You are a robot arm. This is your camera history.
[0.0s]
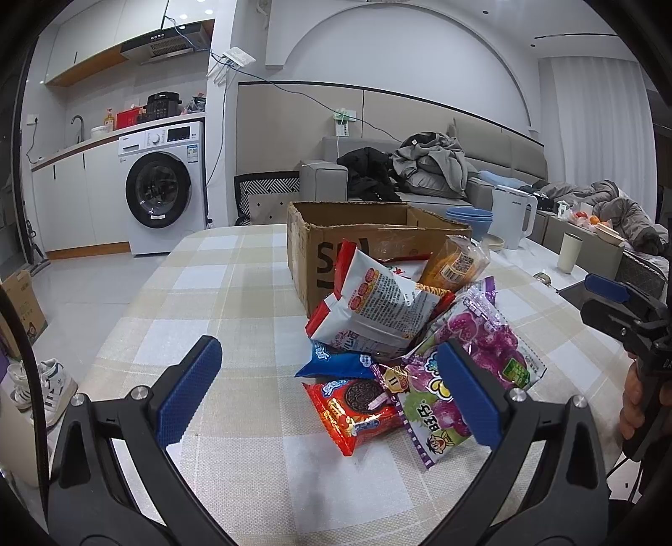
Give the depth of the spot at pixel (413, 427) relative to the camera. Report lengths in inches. The spot at pixel (413, 427) appears at a camera distance of 5.8 in.
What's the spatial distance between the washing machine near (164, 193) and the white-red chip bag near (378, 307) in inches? Measured in 3D, the distance from the washing machine near (164, 193) to the white-red chip bag near (378, 307) is 76.0 in.
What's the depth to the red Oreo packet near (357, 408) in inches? The red Oreo packet near (357, 408) sits 6.3 in from the camera.
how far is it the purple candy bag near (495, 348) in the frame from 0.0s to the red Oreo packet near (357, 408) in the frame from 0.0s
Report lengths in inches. The purple candy bag near (495, 348) in the frame from 0.0s and the red Oreo packet near (357, 408) in the frame from 0.0s sit about 4.1 in from each other.
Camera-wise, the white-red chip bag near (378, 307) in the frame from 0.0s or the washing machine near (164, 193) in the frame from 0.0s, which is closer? Of the white-red chip bag near (378, 307) in the frame from 0.0s and the washing machine near (164, 193) in the frame from 0.0s, the shallower in depth is the white-red chip bag.
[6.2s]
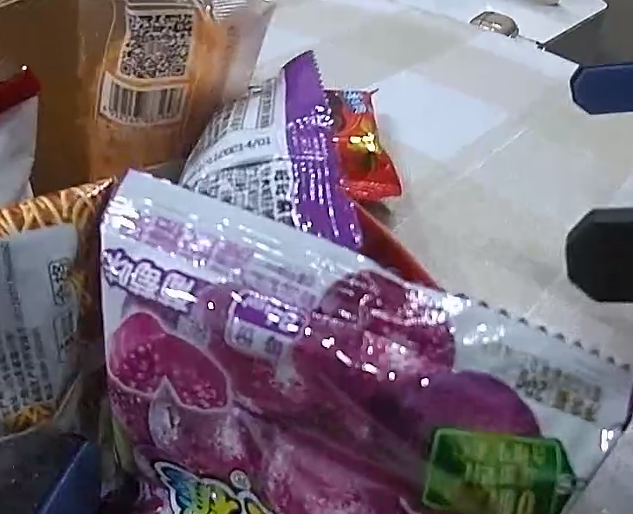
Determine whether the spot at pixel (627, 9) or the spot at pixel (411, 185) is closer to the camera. Between the spot at pixel (627, 9) and the spot at pixel (411, 185), the lens is nearest to the spot at pixel (411, 185).
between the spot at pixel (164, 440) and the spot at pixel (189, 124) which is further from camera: Of the two, the spot at pixel (164, 440) and the spot at pixel (189, 124), the farther is the spot at pixel (189, 124).
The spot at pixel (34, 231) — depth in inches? From the lens, the spot at pixel (34, 231) is about 3.5 in away.
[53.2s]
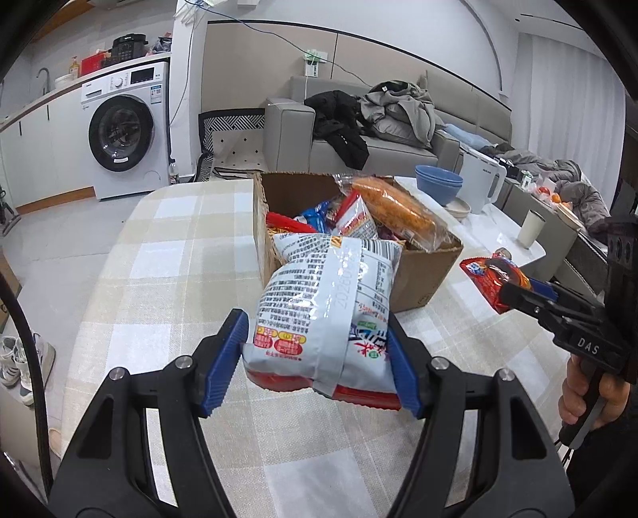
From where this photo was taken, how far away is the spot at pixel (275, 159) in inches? From the lens, the spot at pixel (275, 159) is about 57.3 in away.
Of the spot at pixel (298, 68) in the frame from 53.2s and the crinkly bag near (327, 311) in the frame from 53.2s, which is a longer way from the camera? Of the spot at pixel (298, 68) in the frame from 53.2s and the crinkly bag near (327, 311) in the frame from 53.2s, the one sitting further away is the spot at pixel (298, 68) in the frame from 53.2s.
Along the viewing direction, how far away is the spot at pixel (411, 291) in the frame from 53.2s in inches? The picture puts the spot at pixel (411, 291) in the frame from 53.2s at a depth of 10.1 in.
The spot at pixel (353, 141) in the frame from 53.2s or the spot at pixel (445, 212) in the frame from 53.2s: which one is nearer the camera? From the camera's viewpoint, the closer of the spot at pixel (353, 141) in the frame from 53.2s and the spot at pixel (445, 212) in the frame from 53.2s is the spot at pixel (445, 212) in the frame from 53.2s.
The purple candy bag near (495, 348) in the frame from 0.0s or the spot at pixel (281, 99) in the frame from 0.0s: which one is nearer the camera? Weighing the purple candy bag near (495, 348) in the frame from 0.0s against the spot at pixel (281, 99) in the frame from 0.0s for camera distance, the nearer is the purple candy bag near (495, 348) in the frame from 0.0s.
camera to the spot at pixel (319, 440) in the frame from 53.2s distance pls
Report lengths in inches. The camera sees the spot at pixel (319, 440) in the frame from 53.2s at a depth of 6.1 in.
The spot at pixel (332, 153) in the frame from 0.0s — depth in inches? The range from the camera to the spot at pixel (332, 153) in the frame from 0.0s is 82.9 in.
